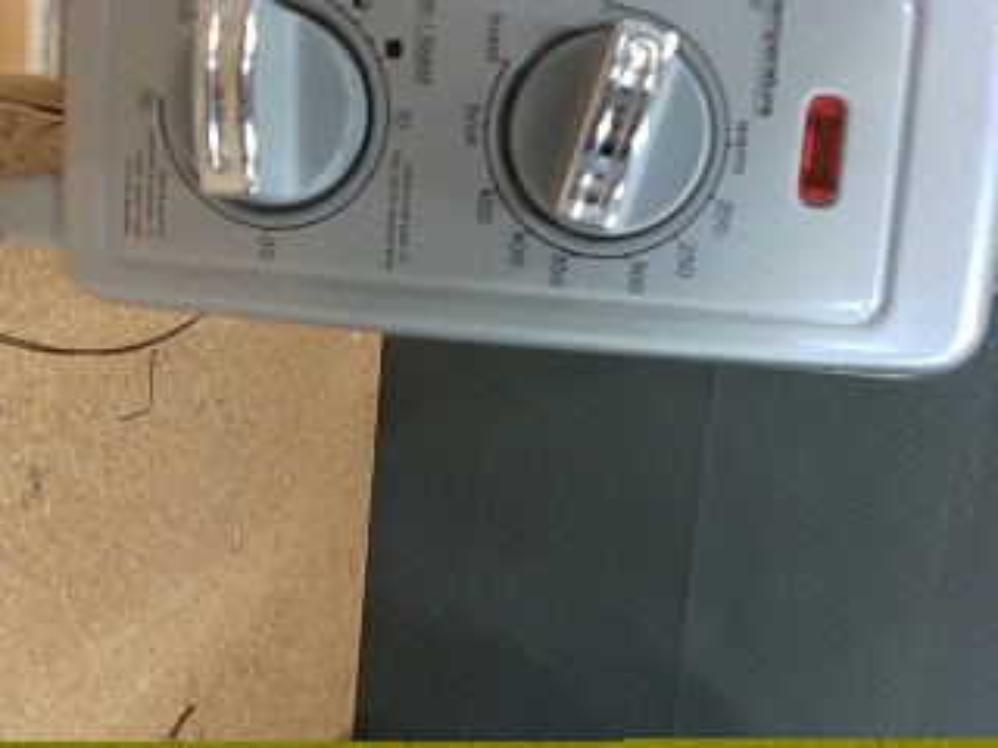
Q1. The shiny round knob @ <612, 116> width?
A1. 3.5 cm

Q2. Give me the depth of the shiny round knob @ <612, 116>.
A2. 15.0 cm

